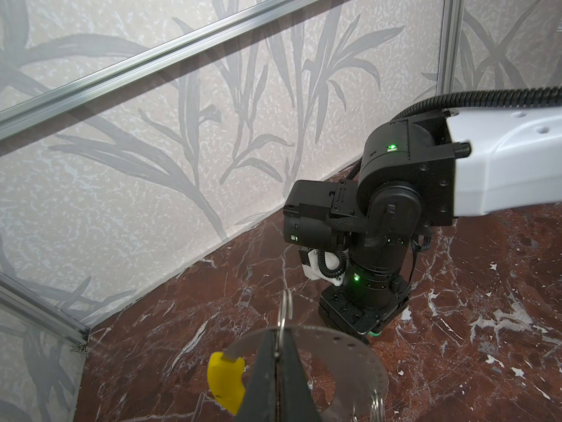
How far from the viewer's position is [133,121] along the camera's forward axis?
446 mm

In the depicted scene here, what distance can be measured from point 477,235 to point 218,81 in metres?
0.559

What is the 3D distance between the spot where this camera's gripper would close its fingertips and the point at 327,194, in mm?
157

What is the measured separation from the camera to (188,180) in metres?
0.539

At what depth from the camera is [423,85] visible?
2.438ft

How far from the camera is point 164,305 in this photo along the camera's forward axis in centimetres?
52.1

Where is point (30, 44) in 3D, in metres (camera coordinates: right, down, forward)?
(-0.374, -0.231, 0.347)

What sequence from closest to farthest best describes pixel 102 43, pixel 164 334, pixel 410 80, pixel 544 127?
pixel 544 127
pixel 102 43
pixel 164 334
pixel 410 80

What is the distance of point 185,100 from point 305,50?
28.9 centimetres

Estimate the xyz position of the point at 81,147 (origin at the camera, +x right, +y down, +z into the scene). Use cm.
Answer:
(-36.3, -10.7, 42.5)

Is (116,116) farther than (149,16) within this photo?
Yes

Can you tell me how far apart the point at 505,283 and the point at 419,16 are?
2.137ft

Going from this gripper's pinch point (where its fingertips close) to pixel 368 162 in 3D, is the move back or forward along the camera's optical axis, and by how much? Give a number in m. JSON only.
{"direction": "forward", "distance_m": 0.080}

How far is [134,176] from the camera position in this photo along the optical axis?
484mm

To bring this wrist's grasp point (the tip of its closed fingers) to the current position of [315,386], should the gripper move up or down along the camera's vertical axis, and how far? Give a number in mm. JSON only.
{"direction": "down", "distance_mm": 179}

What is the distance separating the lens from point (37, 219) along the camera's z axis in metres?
0.437

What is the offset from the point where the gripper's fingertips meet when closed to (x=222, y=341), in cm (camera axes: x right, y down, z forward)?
(-10.4, 16.6, 32.7)

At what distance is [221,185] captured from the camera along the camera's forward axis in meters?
0.581

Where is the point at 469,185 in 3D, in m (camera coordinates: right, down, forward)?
(0.118, -0.015, 0.149)

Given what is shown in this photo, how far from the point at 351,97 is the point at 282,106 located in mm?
212

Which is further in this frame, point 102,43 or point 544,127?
point 102,43

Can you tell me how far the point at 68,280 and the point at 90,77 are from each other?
15.67 inches

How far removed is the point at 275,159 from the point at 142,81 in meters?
0.321

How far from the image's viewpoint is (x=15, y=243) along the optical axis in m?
0.436

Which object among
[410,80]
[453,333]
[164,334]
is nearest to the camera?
[453,333]

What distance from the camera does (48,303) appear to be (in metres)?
0.506
